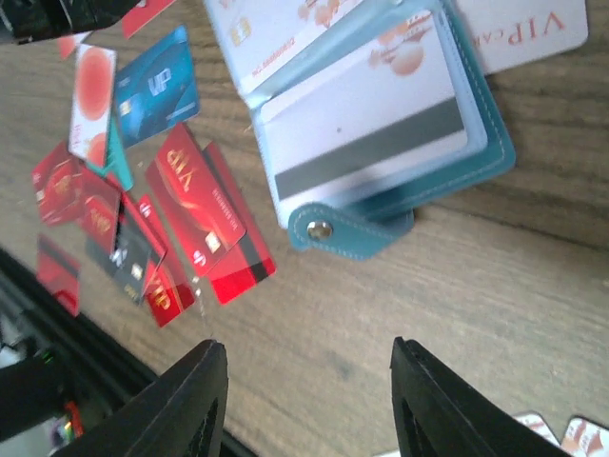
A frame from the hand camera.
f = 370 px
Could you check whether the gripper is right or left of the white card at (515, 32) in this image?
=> left
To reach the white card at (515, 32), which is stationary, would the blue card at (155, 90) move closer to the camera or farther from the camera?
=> closer
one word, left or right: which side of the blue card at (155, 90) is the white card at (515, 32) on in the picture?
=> right
